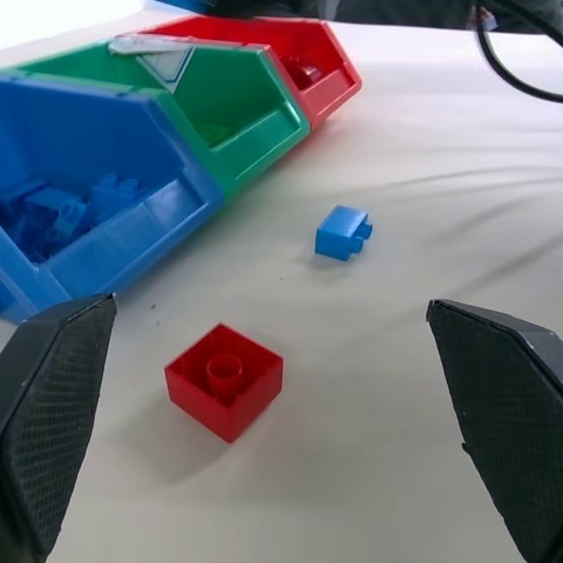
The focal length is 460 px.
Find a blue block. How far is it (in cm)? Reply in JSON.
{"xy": [343, 233], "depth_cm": 24.7}
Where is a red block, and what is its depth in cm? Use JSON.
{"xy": [225, 378], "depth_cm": 17.5}
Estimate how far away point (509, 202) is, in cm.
29.3
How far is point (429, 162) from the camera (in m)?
0.344
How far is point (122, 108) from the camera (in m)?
0.243
